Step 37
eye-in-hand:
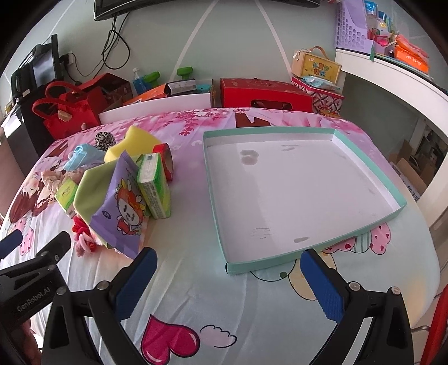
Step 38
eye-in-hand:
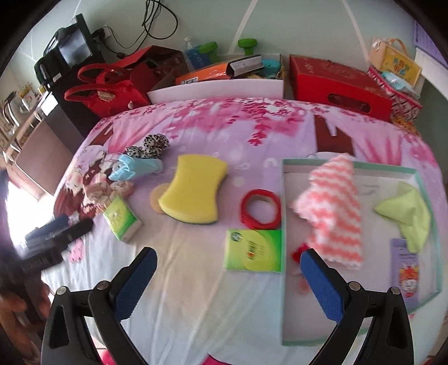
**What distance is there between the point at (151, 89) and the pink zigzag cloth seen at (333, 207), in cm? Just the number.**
58.8

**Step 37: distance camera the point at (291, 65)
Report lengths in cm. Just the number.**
59.7

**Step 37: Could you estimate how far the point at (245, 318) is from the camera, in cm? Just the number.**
12.2

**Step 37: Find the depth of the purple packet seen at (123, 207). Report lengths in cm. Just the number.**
13.4

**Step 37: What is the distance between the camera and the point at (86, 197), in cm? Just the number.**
13.0

